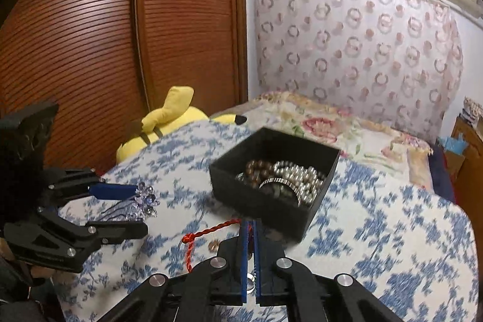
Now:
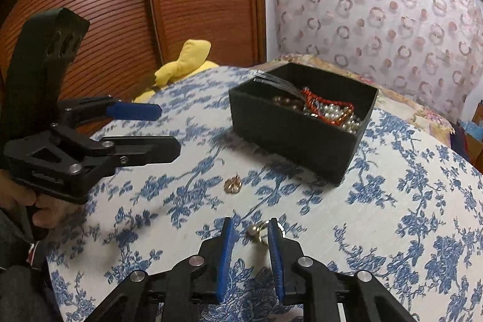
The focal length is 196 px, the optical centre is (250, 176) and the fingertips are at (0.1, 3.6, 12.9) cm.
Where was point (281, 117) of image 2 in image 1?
[250, 193]
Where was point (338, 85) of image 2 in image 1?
[304, 148]
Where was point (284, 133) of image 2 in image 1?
[253, 204]
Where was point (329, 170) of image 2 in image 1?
[291, 232]
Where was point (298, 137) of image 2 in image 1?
[264, 208]
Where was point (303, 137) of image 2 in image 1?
[268, 208]
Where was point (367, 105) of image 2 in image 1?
[330, 162]
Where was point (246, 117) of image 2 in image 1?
[223, 188]
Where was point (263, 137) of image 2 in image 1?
[238, 203]
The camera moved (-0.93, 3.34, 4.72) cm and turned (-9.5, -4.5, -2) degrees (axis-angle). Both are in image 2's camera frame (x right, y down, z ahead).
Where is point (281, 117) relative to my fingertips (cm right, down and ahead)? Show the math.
In image 1: (250, 193)
Lens distortion: small
With the camera's turn undone = (250, 193) rotated by (9.5, 4.5, 2) degrees = (265, 161)
Shift in y = 161 − 117 = 44 px
Pixels from centre = 161 − 176 = -15 px
Depth = (focal length × move down − pixels from centre × move ahead) ÷ shift = (196 × 3.34 − (-15) × 4.72) ÷ 44 = (654.64 − (-70.8)) ÷ 44 = 725.44 ÷ 44 = 16.5 cm
Right of the camera ≈ 2.7 cm
Down from the camera ≈ -5.1 cm
From the fingertips = (right, down, depth) − fingertips = (2.7, -5.1, 16.5) − (0.1, 3.6, 12.9) = (2.6, -8.7, 3.6) cm
Would the fingertips close on that exact spot? no
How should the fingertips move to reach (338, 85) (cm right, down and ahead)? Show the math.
In image 1: (304, 148)
Lens distortion: too large to triangulate
Depth ≈ 21.4 cm
Right of the camera ≈ 11.5 cm
Down from the camera ≈ -11.7 cm
From the fingertips = (right, down, depth) − fingertips = (11.5, -11.7, 21.4) − (0.1, 3.6, 12.9) = (11.4, -15.3, 8.5) cm
Would the fingertips close on that exact spot? no
